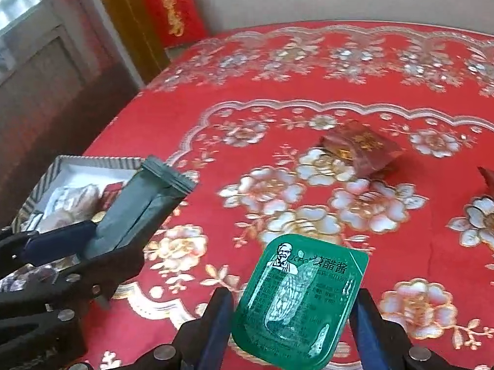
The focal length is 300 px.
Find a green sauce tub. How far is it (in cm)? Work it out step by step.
Pixel: (300, 302)
Opposite edges: (270, 364), (322, 240)
Size in pixels = sqrt((322 - 270)^2 + (364 - 240)^2) = 134 px
Actual size ≈ 5.3 cm
Distance = focal length * actual size / size in pixels = 300 * 5.3 / 134 = 11.9 cm
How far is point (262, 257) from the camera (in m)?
0.13
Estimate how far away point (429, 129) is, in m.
0.28
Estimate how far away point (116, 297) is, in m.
0.24
